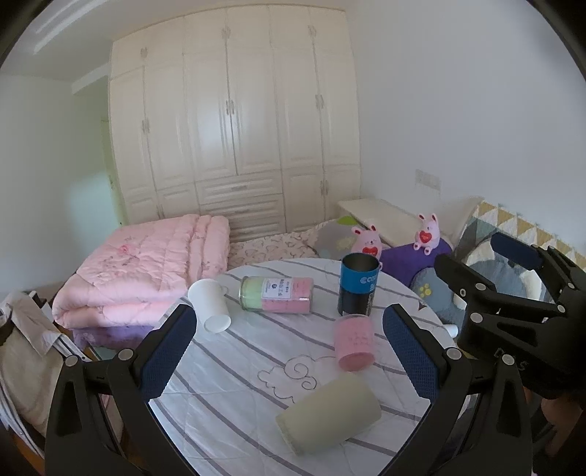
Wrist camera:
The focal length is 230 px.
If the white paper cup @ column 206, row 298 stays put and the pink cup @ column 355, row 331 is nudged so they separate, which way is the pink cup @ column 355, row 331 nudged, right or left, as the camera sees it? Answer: Right.
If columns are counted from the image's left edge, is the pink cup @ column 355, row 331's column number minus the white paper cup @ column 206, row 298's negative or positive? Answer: Positive.
